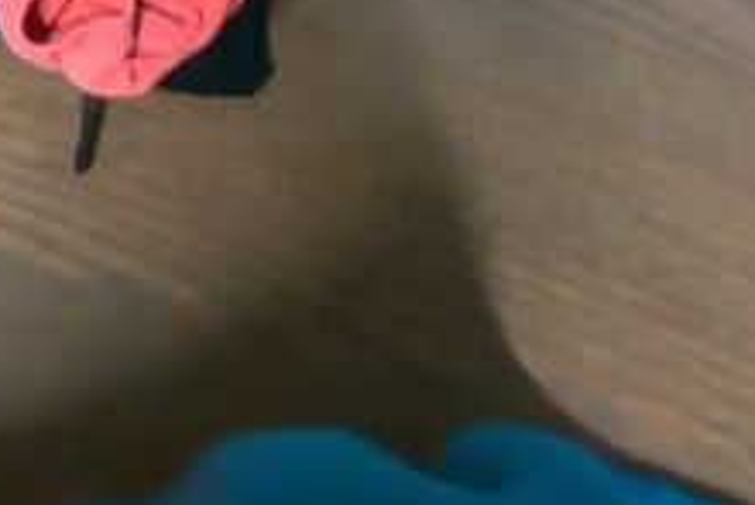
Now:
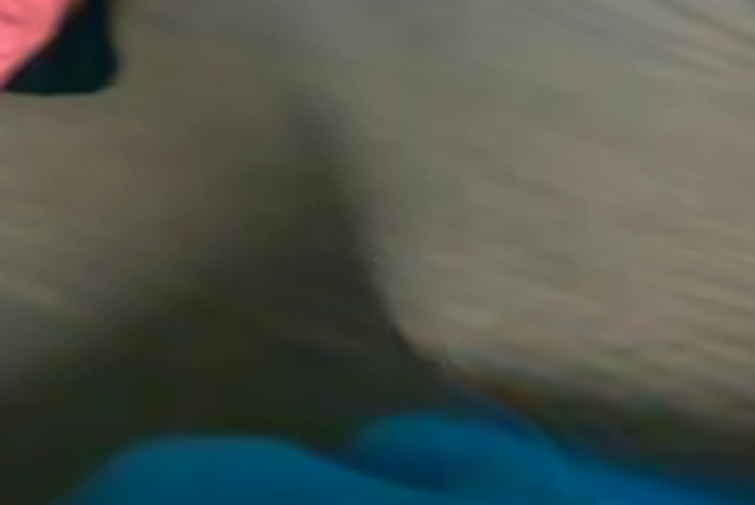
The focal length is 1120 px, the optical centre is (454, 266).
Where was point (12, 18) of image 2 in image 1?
[178, 19]
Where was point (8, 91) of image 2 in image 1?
[166, 88]
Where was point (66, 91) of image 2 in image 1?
[220, 92]
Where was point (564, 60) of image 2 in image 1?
[706, 102]
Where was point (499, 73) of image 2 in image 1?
[640, 110]
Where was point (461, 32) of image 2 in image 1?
[606, 66]
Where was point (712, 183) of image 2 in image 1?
out of view
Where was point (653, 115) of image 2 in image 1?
out of view
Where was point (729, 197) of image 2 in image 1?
out of view
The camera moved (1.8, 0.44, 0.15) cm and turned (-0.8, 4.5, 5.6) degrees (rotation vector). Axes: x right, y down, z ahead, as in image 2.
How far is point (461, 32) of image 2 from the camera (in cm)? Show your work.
In image 1: (606, 66)
Lens distortion: small
Without the rotation = (606, 66) rotated by (0.8, -4.5, -5.6) degrees = (497, 42)
Shift in x = 497 − 461 = 36 px
Pixels from centre = 497 − 454 = 43 px
Depth = (focal length × move right − pixels from centre × move ahead) / shift = (1120 × 1.8 − 43 × 0.15) / 36 = (2016 − 6.45) / 36 = 2009.55 / 36 = 55.8 cm
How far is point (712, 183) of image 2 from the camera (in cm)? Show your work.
In image 1: out of view, so can't triangulate
Depth ≈ 56.5 cm
